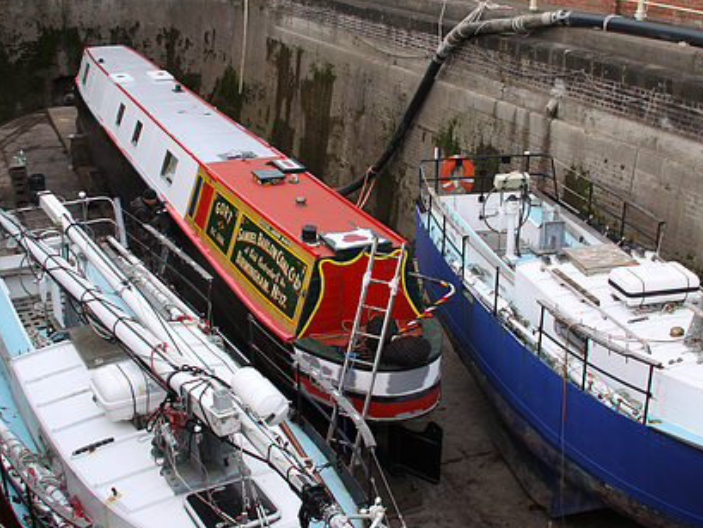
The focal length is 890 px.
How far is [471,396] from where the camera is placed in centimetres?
1180

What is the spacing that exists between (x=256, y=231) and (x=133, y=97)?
6242 millimetres

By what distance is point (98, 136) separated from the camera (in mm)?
17165

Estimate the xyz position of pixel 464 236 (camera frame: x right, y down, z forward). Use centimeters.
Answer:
(139, -34, 1080)

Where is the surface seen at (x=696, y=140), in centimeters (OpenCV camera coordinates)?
(425, -152, 1078)

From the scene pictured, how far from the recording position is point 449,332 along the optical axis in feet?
38.5

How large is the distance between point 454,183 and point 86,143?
367 inches

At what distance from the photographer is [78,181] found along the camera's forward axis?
18590mm

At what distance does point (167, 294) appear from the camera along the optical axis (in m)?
9.76

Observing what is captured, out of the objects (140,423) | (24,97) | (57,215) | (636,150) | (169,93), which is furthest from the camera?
(24,97)

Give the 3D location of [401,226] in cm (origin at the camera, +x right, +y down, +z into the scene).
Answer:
(92, -70, 1626)

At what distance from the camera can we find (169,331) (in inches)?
302

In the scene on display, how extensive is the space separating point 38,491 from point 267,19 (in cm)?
1618

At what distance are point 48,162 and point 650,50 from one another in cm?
1347

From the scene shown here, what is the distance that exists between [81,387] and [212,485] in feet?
6.16

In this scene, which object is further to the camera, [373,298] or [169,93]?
[169,93]

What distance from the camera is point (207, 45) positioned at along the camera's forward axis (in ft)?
78.4

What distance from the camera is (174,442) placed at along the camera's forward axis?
6983mm

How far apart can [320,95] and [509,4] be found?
4.72 m

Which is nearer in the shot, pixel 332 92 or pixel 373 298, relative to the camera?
pixel 373 298

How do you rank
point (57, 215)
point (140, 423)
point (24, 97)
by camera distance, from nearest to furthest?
point (140, 423)
point (57, 215)
point (24, 97)

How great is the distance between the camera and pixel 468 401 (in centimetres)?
1169

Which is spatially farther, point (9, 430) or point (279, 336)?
point (279, 336)
